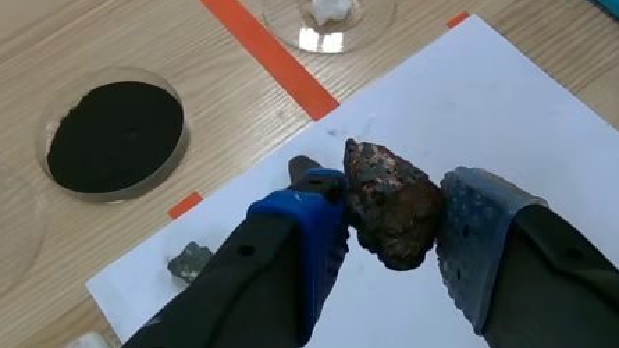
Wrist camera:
### Is the small rusty-brown mineral at column 392, row 203 small enough across to fit a 6 cm opening?
Yes.

### How far does the camera sit from the small rusty-brown mineral at column 392, row 203? (in centimetres)
13.9 cm.

